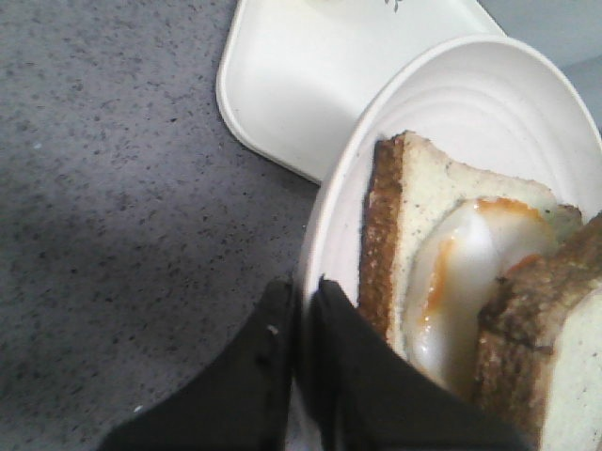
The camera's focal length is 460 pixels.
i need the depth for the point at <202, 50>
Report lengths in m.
0.259 meters

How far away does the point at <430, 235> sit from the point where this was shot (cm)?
16.5 centimeters

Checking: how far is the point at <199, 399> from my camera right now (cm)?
6.7 centimeters

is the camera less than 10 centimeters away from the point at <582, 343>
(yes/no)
No

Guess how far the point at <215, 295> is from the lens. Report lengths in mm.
231 millimeters

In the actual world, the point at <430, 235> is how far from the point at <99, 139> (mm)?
152 millimeters

